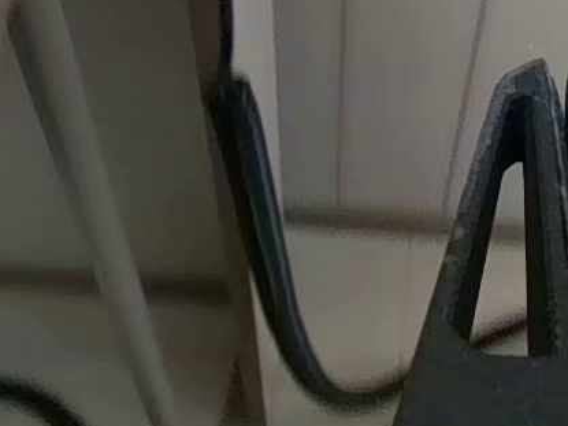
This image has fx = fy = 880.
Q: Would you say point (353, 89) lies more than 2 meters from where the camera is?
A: no
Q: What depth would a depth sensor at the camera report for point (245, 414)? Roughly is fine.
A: 1.03 meters
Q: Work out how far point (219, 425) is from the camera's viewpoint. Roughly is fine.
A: 1.02 meters
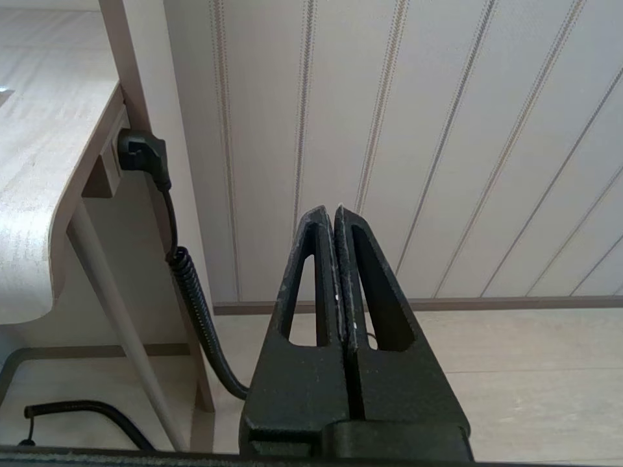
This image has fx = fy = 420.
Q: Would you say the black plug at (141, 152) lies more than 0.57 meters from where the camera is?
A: no
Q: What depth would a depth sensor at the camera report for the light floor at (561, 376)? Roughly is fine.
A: 0.97 meters
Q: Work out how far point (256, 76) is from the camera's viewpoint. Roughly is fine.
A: 0.64 meters
